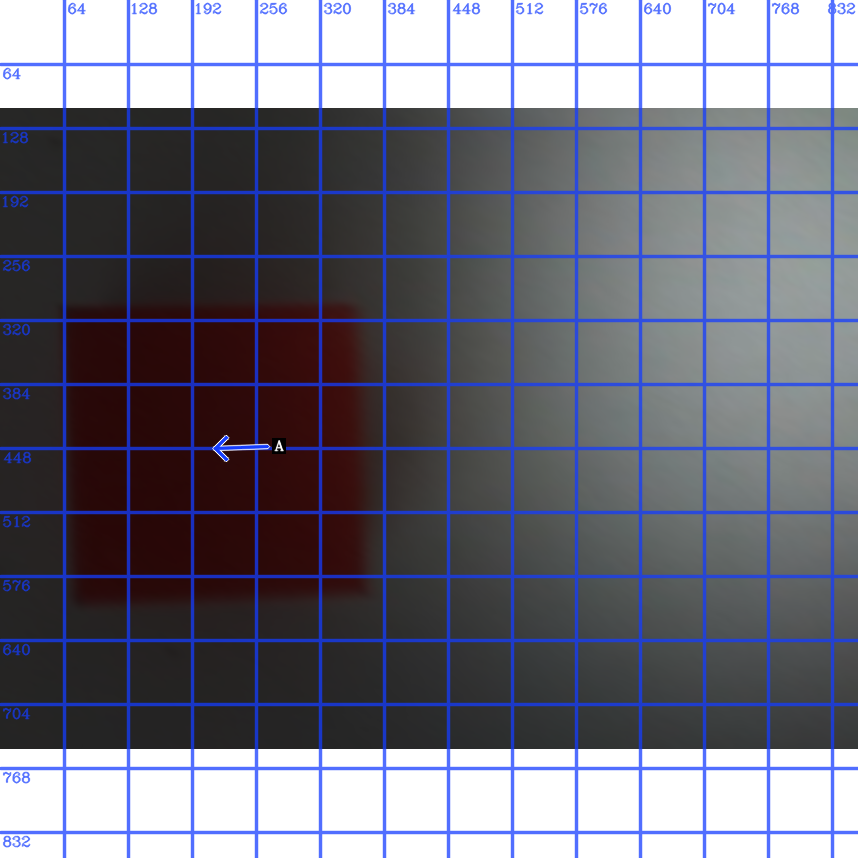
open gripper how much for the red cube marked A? Close to 50 mm.
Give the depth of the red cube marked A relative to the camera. Around 239 mm.
